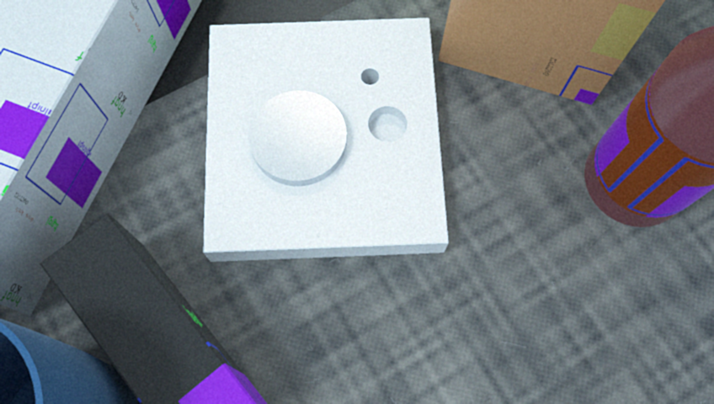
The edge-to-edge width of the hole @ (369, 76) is 0.9 centimeters.
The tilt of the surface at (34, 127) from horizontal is 1°.
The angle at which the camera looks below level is 71°.
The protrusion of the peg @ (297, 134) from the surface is 0.7 centimeters.
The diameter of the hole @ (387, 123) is 1.8 centimeters.
